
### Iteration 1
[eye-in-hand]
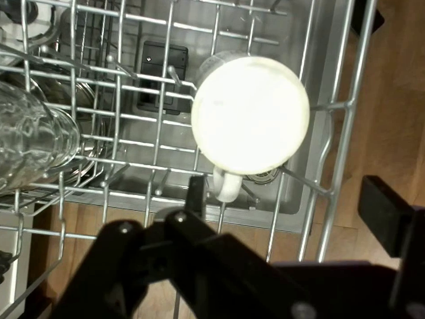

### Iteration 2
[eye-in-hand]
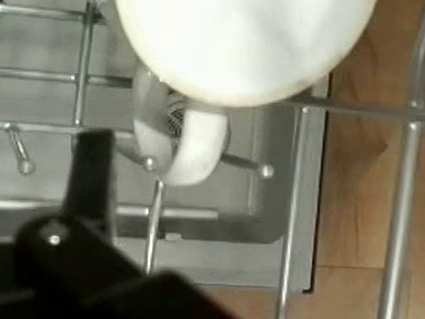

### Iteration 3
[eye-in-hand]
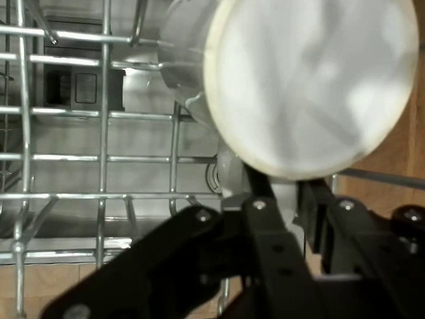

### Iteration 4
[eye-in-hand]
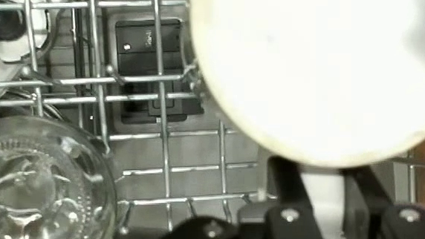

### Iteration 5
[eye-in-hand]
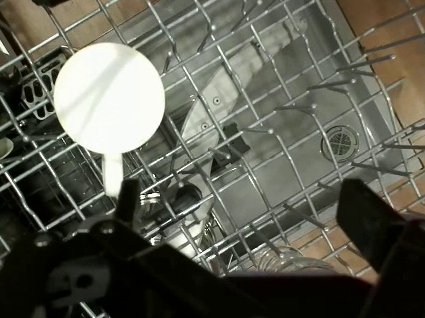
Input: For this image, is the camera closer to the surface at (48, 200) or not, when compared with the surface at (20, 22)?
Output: yep
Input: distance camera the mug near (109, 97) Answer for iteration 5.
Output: From where the picture was taken, the mug near (109, 97) is about 24.5 cm away.
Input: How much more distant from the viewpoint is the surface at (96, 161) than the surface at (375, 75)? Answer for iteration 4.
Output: From the viewpoint, the surface at (96, 161) is farther than the surface at (375, 75) by approximately 10.2 cm.
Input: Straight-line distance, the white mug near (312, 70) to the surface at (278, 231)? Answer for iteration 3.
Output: Measured in 3D, the distance from the white mug near (312, 70) to the surface at (278, 231) is 5.6 cm.
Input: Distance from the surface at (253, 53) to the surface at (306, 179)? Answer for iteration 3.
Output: As the crow flies, the surface at (306, 179) to the surface at (253, 53) is 5.3 cm.
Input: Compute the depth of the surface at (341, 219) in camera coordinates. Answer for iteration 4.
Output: The surface at (341, 219) sits 15.5 cm from the camera.
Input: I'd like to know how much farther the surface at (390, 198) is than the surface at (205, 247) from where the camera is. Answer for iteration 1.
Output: Depth-wise, the surface at (390, 198) exceeds the surface at (205, 247) by 4.0 cm.
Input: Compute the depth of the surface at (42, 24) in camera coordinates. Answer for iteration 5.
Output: The surface at (42, 24) has a depth from the camera of 88.3 cm.
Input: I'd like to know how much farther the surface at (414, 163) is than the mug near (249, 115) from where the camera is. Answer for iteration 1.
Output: The range offset of the surface at (414, 163) beyond the mug near (249, 115) is 72.0 cm.
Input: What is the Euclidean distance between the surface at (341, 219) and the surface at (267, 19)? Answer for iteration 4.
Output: In the real scene, the surface at (341, 219) and the surface at (267, 19) are separated by 6.2 cm, point to point.
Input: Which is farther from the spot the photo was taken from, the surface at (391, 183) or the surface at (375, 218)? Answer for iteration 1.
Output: In terms of distance to the camera, between the surface at (391, 183) and the surface at (375, 218) the larger belongs to the surface at (391, 183).
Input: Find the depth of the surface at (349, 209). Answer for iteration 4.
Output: From where the picture was taken, the surface at (349, 209) is about 15.5 cm away.
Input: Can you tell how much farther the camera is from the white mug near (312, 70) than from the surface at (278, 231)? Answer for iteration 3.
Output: From the camera, the white mug near (312, 70) is more distant than the surface at (278, 231) by 2.3 cm.
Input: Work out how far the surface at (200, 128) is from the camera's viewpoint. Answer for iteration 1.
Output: The surface at (200, 128) lies at roughly 21.9 cm from the camera.
